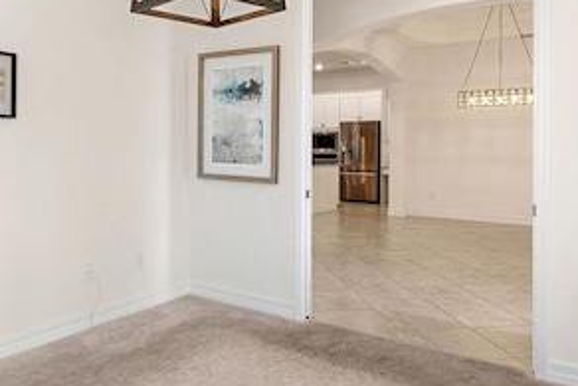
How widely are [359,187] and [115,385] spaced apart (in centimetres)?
909

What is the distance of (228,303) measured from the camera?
419 centimetres

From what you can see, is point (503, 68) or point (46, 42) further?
point (503, 68)

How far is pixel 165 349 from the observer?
3.27 m

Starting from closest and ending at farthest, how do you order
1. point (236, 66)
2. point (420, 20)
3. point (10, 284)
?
point (10, 284), point (236, 66), point (420, 20)

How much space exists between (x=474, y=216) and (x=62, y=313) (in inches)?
292

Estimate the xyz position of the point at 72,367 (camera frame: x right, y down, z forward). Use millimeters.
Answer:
(-1298, 1017, 2988)

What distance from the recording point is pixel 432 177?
31.0 ft

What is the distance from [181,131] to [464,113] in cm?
631

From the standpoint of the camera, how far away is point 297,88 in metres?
3.72

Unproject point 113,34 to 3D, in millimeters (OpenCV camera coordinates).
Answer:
(-1355, -1223, 3648)

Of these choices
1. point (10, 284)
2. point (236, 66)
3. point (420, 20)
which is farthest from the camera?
point (420, 20)

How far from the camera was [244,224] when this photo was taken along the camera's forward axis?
410 centimetres

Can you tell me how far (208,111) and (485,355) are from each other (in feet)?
8.83

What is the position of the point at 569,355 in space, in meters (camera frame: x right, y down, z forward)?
(1.52, 0.87, 2.98)

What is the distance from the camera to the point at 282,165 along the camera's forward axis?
3.86m

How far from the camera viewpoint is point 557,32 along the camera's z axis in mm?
2876

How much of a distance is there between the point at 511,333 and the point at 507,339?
0.14 m

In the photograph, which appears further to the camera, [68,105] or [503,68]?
[503,68]

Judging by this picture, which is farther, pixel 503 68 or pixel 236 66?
pixel 503 68

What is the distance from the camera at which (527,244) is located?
699cm

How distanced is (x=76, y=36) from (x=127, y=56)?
47cm

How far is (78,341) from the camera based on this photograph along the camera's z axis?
3366mm
